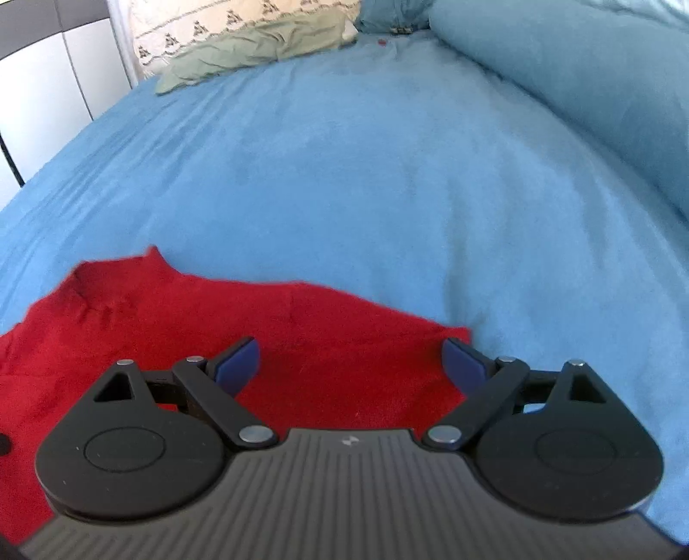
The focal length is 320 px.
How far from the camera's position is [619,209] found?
19.6 cm

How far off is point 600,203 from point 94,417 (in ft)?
1.061

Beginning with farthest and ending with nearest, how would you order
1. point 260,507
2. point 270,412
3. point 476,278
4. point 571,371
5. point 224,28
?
1. point 224,28
2. point 476,278
3. point 270,412
4. point 571,371
5. point 260,507

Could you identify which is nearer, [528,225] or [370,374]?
[370,374]

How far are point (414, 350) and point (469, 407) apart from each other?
71 millimetres

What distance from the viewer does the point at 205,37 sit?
36.07 inches

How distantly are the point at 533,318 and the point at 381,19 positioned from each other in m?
1.105

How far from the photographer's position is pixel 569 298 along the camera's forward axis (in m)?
0.161

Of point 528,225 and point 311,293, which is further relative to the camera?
point 528,225

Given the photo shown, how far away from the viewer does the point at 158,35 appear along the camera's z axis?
88.1 centimetres

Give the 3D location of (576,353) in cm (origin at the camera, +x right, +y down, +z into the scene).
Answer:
(12.2, 4.2, 13.8)

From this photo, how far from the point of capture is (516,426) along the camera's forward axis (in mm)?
56

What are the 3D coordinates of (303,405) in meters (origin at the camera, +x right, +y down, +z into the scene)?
(-0.020, 0.057, 0.131)

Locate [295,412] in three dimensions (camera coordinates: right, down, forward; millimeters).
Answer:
(-24, 60, 130)

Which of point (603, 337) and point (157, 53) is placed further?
point (157, 53)

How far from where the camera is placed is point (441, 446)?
0.180 feet

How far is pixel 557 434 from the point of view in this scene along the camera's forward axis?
50mm

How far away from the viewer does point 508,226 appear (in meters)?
0.211

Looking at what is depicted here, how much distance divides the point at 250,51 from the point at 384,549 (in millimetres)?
1047

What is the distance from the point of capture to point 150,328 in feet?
0.522

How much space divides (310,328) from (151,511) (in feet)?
0.391

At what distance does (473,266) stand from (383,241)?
65 mm

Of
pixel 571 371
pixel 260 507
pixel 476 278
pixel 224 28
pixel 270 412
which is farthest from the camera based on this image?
pixel 224 28
